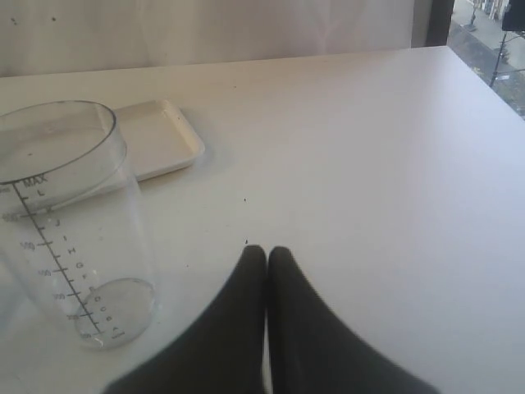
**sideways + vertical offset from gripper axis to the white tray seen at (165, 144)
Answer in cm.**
11.8 to the left / 6.3 down

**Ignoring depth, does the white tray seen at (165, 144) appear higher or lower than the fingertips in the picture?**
Higher

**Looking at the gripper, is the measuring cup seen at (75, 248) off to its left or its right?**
left

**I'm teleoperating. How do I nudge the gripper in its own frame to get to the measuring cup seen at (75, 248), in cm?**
9.9 to the left / 3.6 down / 8.9 forward

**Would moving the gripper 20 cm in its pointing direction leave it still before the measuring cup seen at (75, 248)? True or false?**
False

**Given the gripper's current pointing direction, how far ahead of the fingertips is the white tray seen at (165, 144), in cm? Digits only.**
39.1

